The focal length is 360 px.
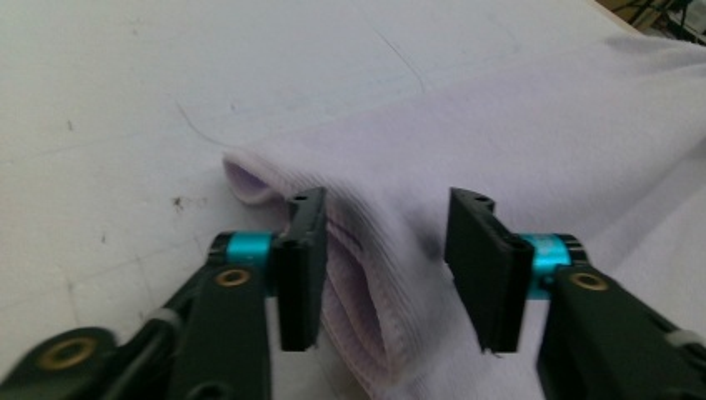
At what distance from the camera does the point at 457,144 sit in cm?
17.9

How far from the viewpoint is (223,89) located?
183 mm

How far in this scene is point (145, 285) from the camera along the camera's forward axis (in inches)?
4.73

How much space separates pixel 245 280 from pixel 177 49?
0.562 ft

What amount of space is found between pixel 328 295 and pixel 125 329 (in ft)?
0.211

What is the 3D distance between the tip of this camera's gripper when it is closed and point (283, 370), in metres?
0.058

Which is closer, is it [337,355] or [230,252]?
[230,252]

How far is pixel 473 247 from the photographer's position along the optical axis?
0.087 metres

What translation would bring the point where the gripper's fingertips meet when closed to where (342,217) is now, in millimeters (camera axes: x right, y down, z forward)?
(-13, -2, -8)

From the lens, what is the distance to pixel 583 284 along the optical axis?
0.069 m

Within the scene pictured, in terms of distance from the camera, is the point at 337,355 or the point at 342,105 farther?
the point at 342,105

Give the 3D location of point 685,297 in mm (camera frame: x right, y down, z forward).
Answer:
(167, 49, 181)

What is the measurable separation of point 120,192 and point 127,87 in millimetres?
60

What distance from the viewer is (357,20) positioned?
257 millimetres

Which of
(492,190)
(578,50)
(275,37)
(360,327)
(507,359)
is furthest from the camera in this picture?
(578,50)

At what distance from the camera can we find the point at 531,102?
0.223 m

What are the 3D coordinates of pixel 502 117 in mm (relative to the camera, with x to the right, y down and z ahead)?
(84, -47, 205)

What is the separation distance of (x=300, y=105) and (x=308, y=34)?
70mm

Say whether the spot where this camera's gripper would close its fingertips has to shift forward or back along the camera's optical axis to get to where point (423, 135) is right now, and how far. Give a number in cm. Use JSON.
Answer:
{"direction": "forward", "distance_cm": 6.6}

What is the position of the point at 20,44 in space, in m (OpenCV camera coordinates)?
(-0.152, -0.071, 0.165)

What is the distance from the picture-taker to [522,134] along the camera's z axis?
195mm

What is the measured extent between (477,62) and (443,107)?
9.2 cm

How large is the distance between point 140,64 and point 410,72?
0.155 metres

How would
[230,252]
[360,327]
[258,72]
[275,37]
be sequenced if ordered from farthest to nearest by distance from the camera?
1. [275,37]
2. [258,72]
3. [360,327]
4. [230,252]

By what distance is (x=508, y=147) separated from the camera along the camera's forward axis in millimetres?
184

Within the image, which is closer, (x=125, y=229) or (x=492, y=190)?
(x=125, y=229)

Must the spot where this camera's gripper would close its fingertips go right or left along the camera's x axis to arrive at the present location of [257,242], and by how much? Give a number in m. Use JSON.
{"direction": "left", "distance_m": 0.031}
